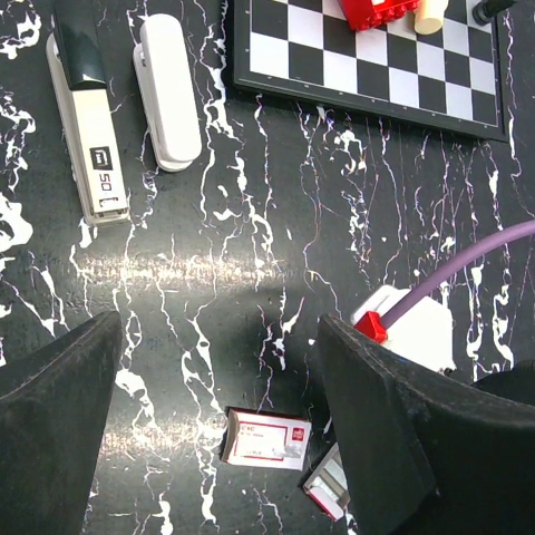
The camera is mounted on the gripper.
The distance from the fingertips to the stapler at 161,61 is 24 centimetres.
